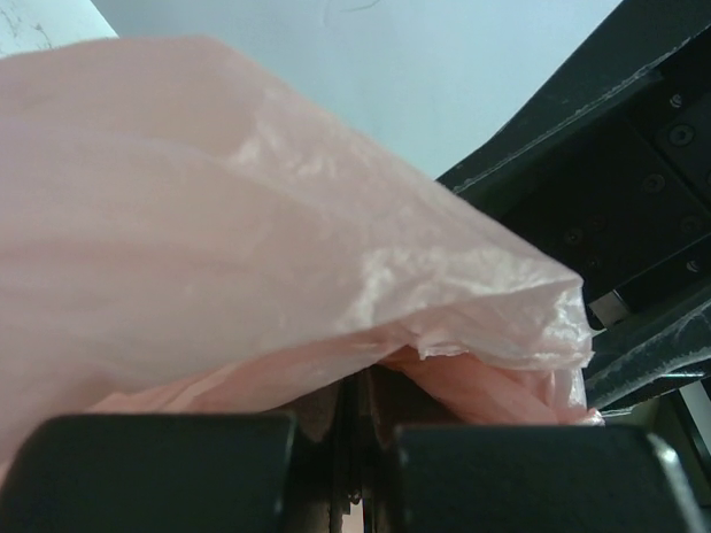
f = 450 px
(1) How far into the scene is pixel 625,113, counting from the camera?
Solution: 12.7 cm, roughly.
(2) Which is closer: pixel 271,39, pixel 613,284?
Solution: The nearer one is pixel 613,284.
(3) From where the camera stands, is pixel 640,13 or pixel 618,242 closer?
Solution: It's pixel 640,13.
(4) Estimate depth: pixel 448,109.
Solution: I'd estimate 60.7 cm.
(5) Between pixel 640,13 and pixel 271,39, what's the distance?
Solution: About 49.0 cm apart.
